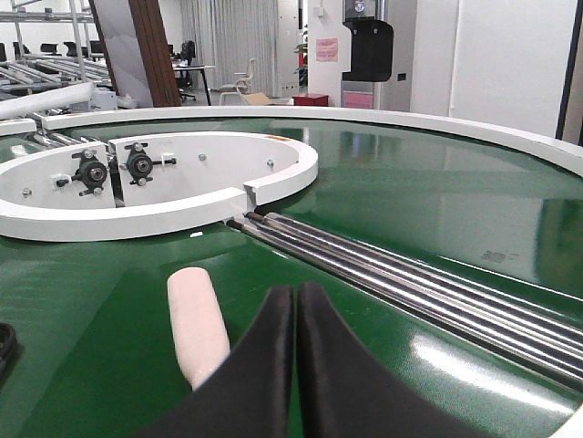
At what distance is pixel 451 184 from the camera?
2.761ft

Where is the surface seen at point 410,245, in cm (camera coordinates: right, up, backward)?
(15.8, -5.7, -60.1)

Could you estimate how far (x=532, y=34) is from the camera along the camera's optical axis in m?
2.91

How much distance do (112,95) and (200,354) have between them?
193.1cm

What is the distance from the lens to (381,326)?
1.402 feet

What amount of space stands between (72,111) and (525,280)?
1872 mm

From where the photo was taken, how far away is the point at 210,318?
0.35 metres

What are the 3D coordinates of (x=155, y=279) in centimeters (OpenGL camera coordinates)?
(-15.8, -8.8, -52.4)

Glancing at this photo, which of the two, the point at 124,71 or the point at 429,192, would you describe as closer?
the point at 429,192

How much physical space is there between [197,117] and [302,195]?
3.263 feet

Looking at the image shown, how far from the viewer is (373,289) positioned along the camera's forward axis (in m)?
0.49

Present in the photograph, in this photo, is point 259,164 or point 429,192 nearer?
point 429,192

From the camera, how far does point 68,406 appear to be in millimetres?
344

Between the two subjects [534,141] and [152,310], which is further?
[534,141]

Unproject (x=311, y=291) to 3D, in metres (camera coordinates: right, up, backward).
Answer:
(0.005, -0.022, -0.111)

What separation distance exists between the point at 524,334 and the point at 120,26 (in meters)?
2.09

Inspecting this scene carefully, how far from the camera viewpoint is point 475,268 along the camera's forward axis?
53.6cm

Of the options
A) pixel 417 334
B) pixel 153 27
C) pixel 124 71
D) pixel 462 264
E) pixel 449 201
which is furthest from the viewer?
pixel 124 71

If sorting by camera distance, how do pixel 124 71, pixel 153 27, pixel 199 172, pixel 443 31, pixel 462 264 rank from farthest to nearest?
pixel 443 31
pixel 124 71
pixel 153 27
pixel 199 172
pixel 462 264

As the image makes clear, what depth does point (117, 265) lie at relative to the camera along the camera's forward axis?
0.56 m

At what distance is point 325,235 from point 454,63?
3.14 meters

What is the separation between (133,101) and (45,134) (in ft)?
2.71

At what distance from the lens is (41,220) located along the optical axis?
61.0 centimetres
